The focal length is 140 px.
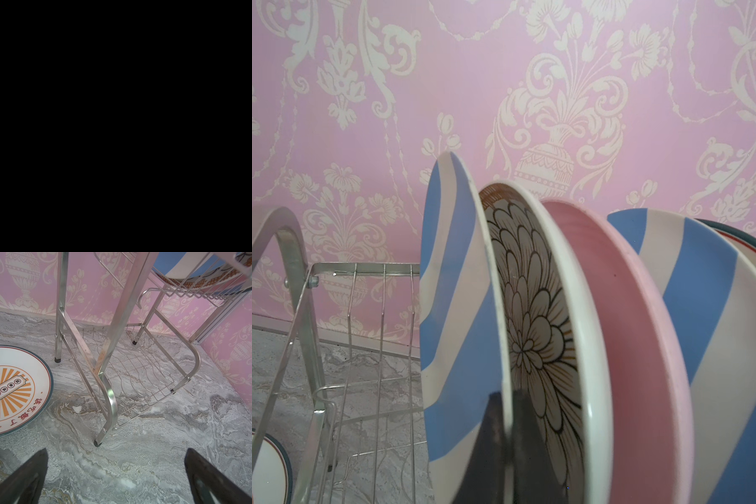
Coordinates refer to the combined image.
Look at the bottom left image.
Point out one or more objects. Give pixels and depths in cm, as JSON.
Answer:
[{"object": "table", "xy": [156, 459], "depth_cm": 34.1}]

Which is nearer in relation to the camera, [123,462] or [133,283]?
[133,283]

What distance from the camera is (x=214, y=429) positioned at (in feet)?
1.598

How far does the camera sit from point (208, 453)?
1.382 feet

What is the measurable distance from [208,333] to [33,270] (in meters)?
0.881

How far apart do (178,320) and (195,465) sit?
0.758 metres

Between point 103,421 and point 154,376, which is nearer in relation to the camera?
point 103,421

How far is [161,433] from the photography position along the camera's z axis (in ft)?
1.278

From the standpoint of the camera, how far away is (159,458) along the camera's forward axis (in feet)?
1.136

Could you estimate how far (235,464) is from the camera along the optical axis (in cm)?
43.8

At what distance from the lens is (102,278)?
45.4cm

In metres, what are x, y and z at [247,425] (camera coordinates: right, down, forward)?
(0.467, 0.170, 0.583)

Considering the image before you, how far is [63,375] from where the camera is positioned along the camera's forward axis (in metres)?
0.360

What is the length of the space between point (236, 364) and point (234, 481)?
54.5 cm

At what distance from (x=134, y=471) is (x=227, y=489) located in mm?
278

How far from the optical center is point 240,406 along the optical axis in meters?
0.640

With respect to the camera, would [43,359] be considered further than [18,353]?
Yes

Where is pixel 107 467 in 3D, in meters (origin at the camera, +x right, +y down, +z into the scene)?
(-0.039, 0.169, 0.287)
